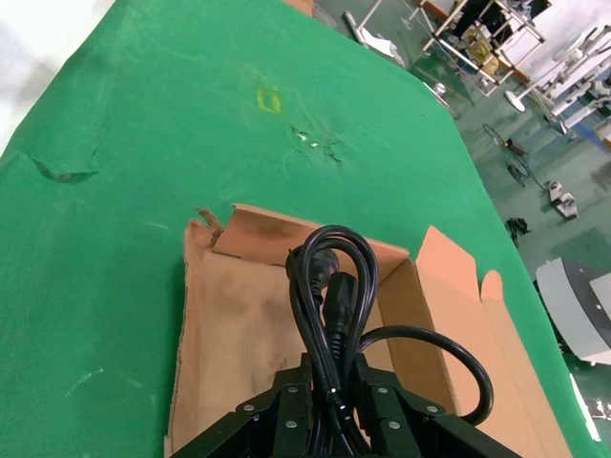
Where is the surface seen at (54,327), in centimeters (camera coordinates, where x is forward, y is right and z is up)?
(21.5, -14.7, -5.6)

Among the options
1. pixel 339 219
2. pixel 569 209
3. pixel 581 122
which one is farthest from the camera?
pixel 581 122

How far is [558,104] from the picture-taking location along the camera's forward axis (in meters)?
4.959

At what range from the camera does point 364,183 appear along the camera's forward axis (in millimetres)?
470

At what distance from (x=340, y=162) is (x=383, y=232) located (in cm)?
10.3

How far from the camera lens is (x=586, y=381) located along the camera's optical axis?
2.030m

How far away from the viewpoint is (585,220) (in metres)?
3.576

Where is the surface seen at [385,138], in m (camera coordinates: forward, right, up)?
(0.566, 0.117, 0.140)

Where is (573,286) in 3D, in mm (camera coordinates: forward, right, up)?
(1887, 1355, -283)

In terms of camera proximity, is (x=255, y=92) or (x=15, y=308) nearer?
(x=15, y=308)

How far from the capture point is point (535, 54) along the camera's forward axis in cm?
456.2

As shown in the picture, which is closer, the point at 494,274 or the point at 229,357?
the point at 229,357

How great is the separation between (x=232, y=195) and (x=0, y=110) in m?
0.182

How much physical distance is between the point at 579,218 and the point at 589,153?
7.574ft

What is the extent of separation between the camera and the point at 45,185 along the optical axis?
0.243 meters

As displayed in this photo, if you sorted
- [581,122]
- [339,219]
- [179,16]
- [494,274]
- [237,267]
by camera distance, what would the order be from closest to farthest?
[237,267] < [339,219] < [179,16] < [494,274] < [581,122]

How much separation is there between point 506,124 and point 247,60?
13.913 feet

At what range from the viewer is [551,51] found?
451.9 cm

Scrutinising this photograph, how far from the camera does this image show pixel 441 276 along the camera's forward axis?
0.387 m

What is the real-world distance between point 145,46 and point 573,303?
215.3 centimetres

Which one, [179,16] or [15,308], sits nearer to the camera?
[15,308]

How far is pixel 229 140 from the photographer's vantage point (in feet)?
1.253

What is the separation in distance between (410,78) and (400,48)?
3152 mm
